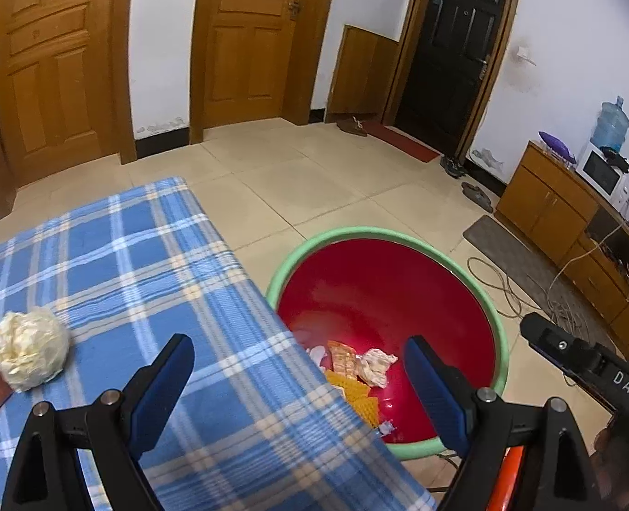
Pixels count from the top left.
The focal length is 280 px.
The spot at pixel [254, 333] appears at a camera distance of 188mm.
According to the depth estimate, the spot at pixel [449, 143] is 2194mm from the camera.
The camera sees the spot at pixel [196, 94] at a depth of 1359mm.
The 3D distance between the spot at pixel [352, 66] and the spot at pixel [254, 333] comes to 2373mm.
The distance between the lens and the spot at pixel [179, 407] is 139mm.
